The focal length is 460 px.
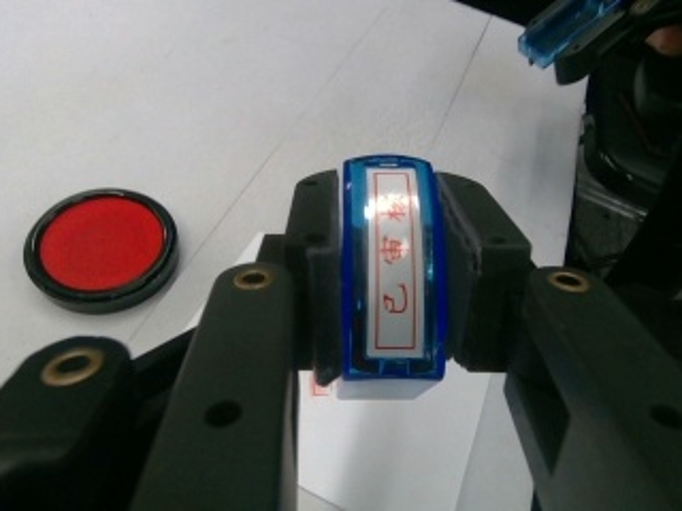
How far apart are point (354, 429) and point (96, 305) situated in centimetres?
13.1

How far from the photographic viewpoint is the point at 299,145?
30.8cm

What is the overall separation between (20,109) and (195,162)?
0.364 ft

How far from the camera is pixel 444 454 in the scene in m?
0.213

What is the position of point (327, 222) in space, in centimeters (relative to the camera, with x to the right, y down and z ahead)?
(-0.3, -0.6, 8.8)

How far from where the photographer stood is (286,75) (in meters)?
0.347

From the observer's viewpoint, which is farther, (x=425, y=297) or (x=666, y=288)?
(x=666, y=288)

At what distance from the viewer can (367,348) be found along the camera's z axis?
8.9 centimetres

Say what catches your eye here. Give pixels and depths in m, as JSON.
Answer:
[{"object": "blue stamp", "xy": [393, 269], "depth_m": 0.087}]

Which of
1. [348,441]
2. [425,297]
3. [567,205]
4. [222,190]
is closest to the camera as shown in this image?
[425,297]

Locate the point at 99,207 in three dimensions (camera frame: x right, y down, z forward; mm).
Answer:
(-125, -25, 242)

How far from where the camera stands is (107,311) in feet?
0.726

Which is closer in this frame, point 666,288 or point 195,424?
point 195,424

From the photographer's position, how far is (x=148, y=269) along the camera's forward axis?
22.7cm

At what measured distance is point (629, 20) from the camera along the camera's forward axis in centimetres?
23.6

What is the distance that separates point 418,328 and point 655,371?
0.131 ft

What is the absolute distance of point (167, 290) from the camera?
0.773 ft

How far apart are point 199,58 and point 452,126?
0.194 meters
